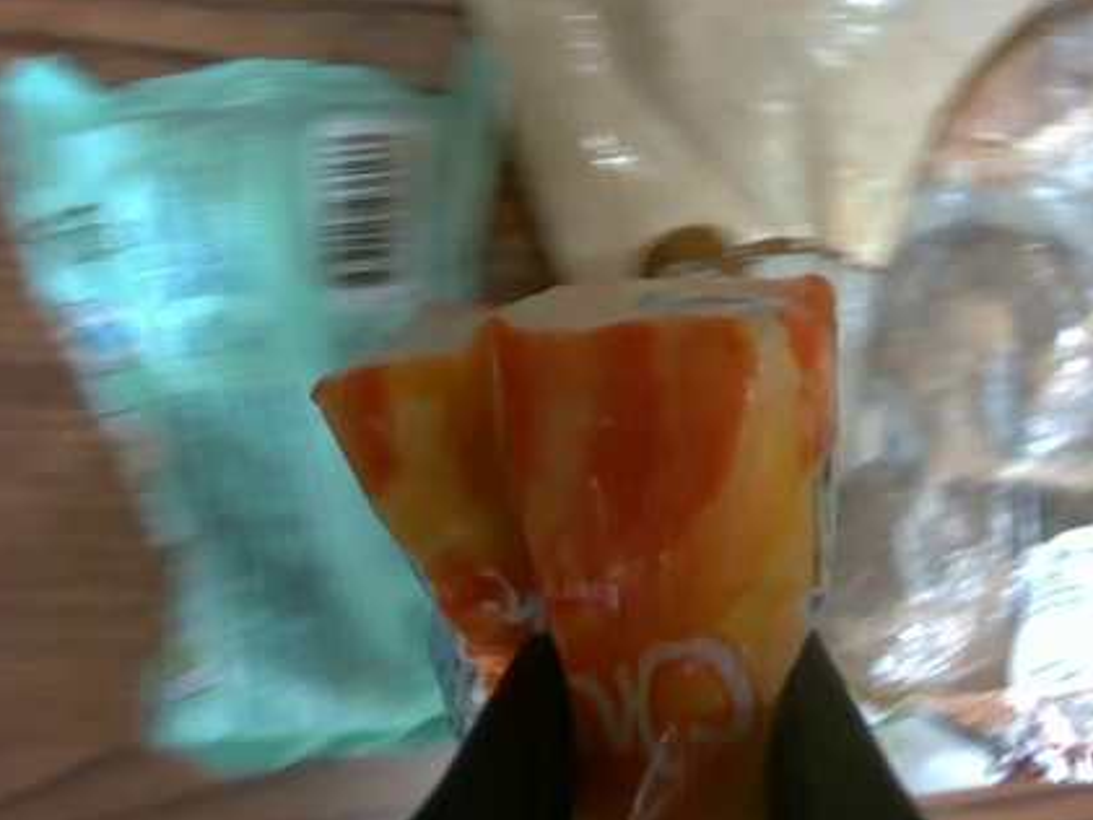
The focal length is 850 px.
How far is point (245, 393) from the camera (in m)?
0.136
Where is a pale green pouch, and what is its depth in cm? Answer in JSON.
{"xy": [250, 195], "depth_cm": 13.1}
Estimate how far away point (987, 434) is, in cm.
15.2
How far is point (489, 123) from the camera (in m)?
0.140
